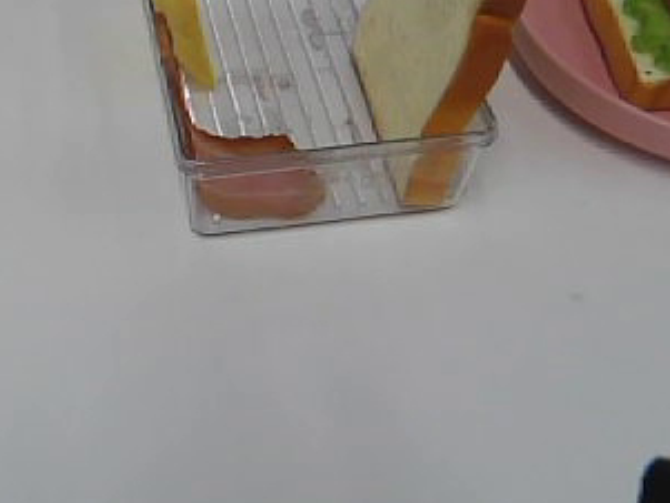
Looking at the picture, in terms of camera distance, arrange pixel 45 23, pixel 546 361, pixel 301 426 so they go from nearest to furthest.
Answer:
pixel 301 426, pixel 546 361, pixel 45 23

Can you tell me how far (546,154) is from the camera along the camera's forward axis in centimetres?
53.3

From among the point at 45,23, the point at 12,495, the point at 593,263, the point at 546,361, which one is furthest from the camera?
the point at 45,23

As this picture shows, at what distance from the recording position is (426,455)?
419 mm

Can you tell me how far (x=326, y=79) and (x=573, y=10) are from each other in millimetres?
140

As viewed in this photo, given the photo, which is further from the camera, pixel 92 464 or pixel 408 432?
pixel 408 432

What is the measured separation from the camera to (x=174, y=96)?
1.549 ft

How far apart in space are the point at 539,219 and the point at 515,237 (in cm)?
1.7

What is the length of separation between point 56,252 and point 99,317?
1.59 inches

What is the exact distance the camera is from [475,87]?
452mm

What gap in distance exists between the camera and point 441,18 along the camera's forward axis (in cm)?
45.8

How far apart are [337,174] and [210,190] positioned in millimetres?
54

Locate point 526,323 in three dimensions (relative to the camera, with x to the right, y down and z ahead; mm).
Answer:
(77, 30, 465)

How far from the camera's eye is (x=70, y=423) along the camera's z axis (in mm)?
408

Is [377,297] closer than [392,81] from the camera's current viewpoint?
Yes

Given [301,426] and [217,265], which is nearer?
[301,426]

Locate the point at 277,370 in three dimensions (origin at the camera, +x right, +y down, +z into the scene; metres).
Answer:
(-0.023, 0.047, 0.435)

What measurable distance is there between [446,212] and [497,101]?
8.2 centimetres

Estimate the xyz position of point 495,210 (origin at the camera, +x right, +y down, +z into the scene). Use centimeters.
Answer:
(7.1, -1.8, 50.6)

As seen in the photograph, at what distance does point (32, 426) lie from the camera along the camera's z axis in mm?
405

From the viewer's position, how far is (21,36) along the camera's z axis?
0.550m

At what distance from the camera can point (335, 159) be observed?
0.455m

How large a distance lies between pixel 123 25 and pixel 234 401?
0.777 feet
